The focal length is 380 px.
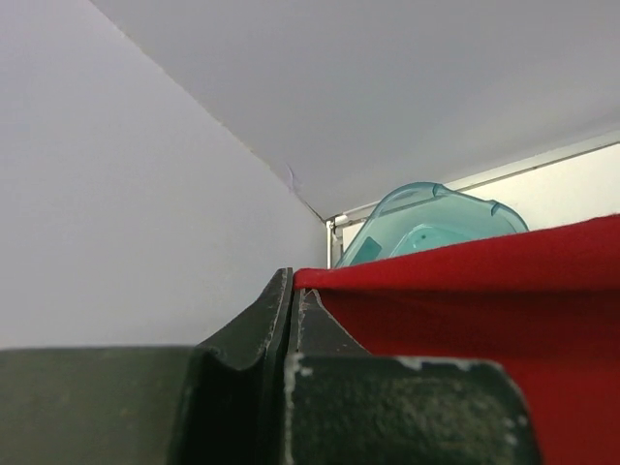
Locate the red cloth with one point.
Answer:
[484,291]

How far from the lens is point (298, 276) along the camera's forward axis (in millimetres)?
134

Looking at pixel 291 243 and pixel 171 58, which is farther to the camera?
pixel 291 243

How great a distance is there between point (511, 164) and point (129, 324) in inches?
25.03

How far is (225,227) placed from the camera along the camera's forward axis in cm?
55.2

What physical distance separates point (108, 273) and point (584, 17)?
60.9 cm

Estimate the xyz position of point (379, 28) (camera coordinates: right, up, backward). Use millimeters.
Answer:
(88, 257, -467)

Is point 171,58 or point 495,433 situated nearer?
point 495,433

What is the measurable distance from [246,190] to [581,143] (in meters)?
0.54

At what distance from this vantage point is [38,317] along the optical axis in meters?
0.31

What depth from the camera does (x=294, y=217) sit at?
2.440 ft

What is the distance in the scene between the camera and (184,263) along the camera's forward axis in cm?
46.7

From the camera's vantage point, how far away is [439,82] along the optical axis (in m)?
0.53

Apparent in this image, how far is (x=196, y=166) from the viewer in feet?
1.75

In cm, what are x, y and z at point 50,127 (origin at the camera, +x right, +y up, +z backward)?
(-24.9, 10.6, -36.5)

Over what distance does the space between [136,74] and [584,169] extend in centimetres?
66.3

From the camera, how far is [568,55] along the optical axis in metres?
0.49

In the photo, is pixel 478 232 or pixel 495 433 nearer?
pixel 495 433
